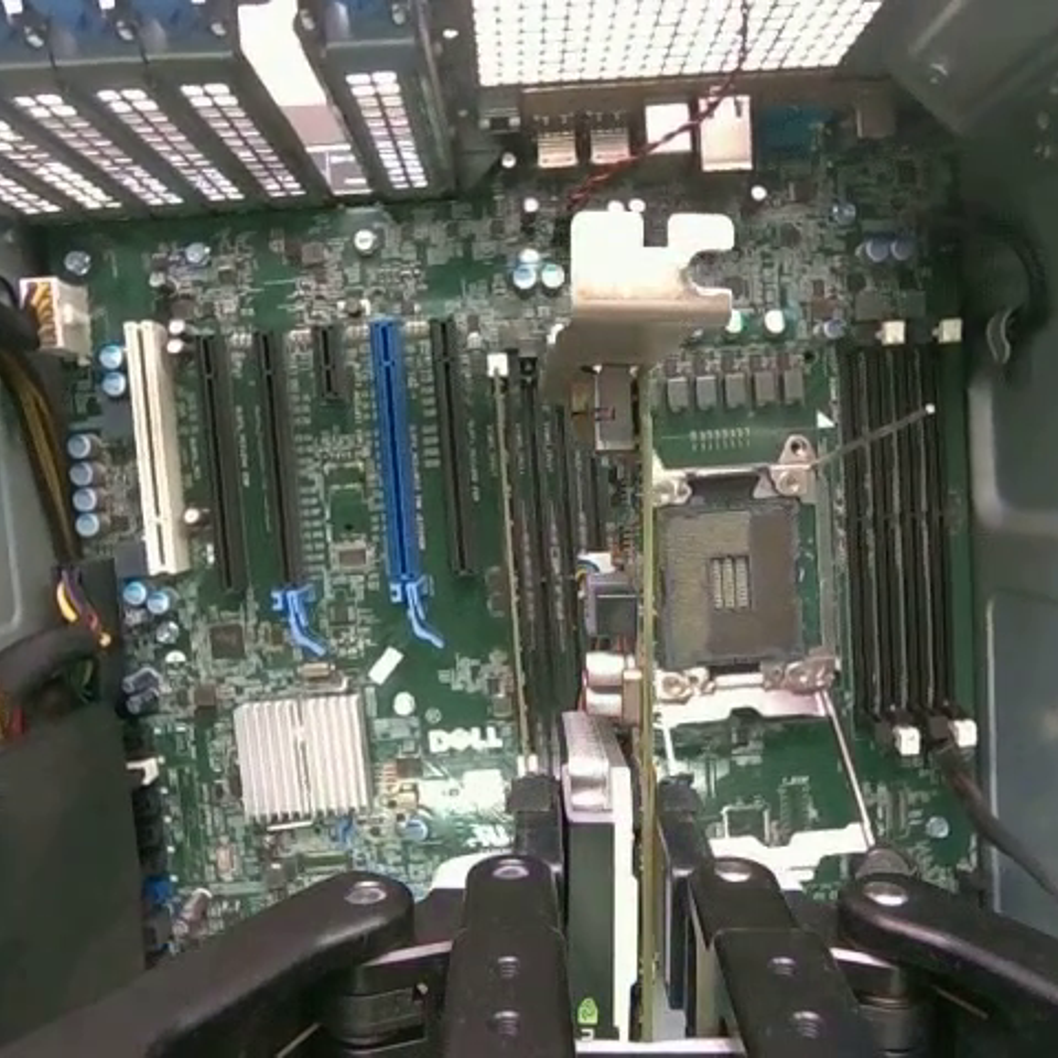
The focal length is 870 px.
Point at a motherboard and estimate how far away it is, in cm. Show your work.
Location: (375, 549)
Opposite edges: (119, 573), (964, 500)
Span in pixels = sqrt((964 - 119)^2 + (573 - 500)^2) = 848 px
Actual span: about 30.5 cm
Distance = focal length * actual span / span in pixels = 870 * 30.5 / 848 = 31.3 cm
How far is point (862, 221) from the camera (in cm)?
31.0
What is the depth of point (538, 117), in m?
0.284
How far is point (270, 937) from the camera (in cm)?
8.9
